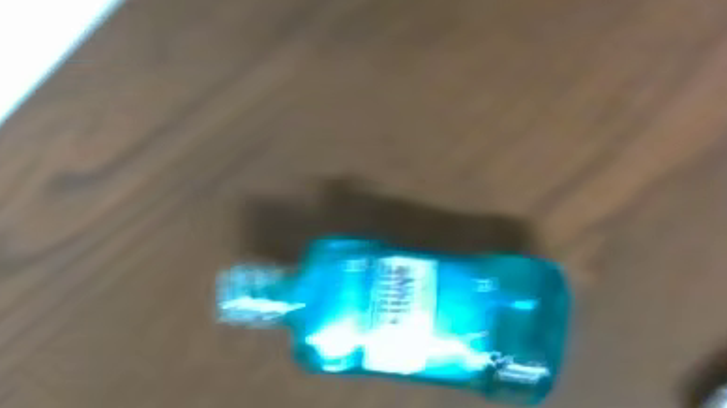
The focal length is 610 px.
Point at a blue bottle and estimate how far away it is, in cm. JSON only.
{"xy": [394, 313], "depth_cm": 30.8}
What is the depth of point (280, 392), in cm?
37.0
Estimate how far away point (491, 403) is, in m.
0.341
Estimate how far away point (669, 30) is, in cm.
34.1
